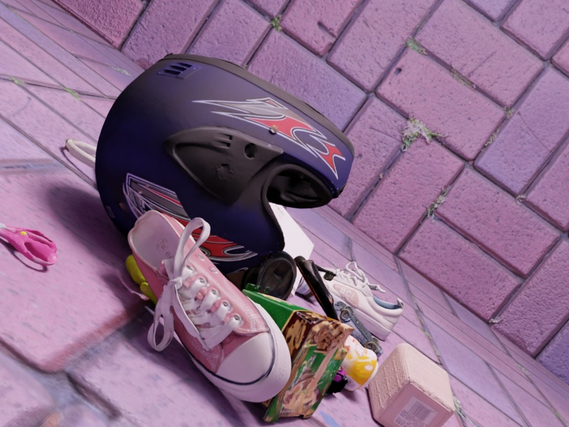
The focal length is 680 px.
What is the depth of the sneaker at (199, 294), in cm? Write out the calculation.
Edge pixels: (140, 215), (264, 401)
Real span parallel to the image plane ≈ 21.8 cm
Span in the image = √((264 - 140)² + (401 - 215)²) = 224 px
Depth = focal length × real span / span in the image = 680 × 21.8 / 224 = 66.2 cm
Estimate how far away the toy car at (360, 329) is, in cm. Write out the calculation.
Edge pixels: (335, 302), (380, 355)
Real span parallel to the image plane ≈ 12.2 cm
Span in the image = √((380 - 335)² + (355 - 302)²) = 70 px
Depth = focal length × real span / span in the image = 680 × 12.2 / 70 = 118.5 cm
